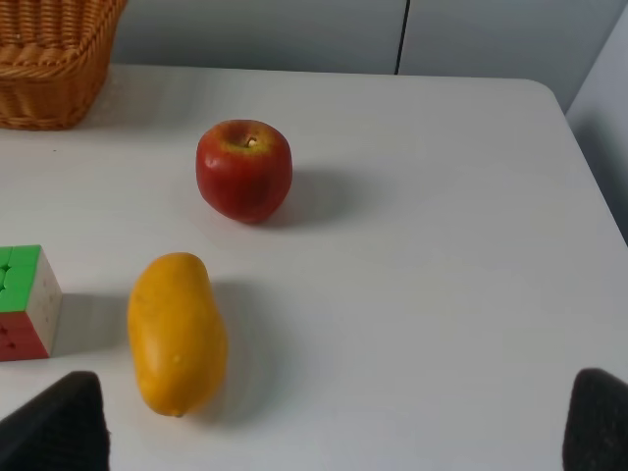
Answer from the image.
- How much extra depth does the surface at (444, 122) have over the surface at (121, 399)? A rough figure will do.
- My estimate is 23 cm.
- How much extra depth does the surface at (146, 258) have over the surface at (7, 310)? A rough figure will do.
- My estimate is 12 cm.
- How much extra depth does the surface at (297, 309) have over the surface at (501, 446)? A rough figure will do.
- My estimate is 6 cm.
